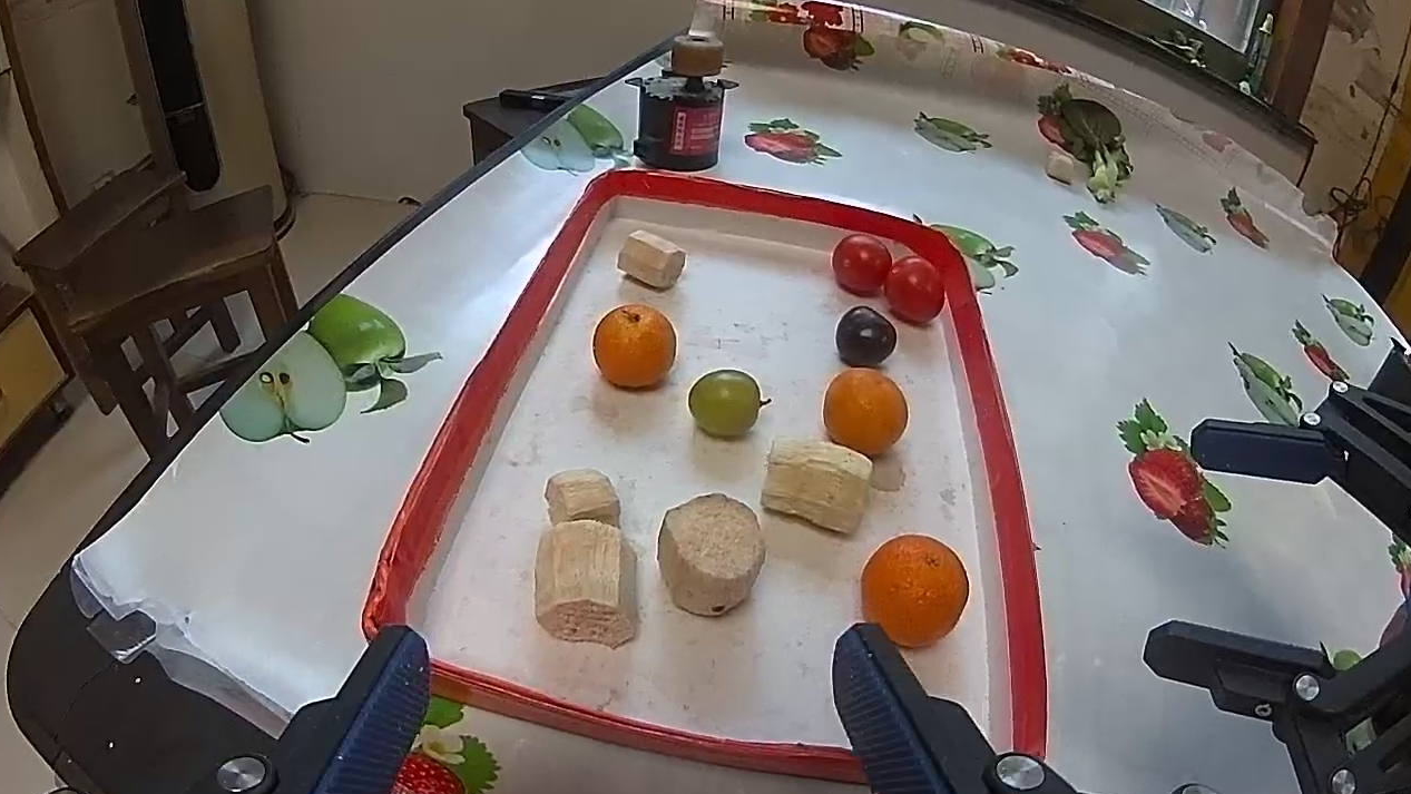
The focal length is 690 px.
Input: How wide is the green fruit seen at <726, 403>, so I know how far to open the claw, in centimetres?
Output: 2.8
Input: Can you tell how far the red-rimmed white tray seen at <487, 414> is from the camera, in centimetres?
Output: 25.5
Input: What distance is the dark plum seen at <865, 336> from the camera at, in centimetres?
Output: 28.9
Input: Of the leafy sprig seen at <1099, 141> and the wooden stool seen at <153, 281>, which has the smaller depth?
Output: leafy sprig
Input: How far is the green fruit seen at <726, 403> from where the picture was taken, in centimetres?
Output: 25.8
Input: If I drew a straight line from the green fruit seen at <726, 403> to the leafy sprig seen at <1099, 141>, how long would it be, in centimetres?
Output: 59.1
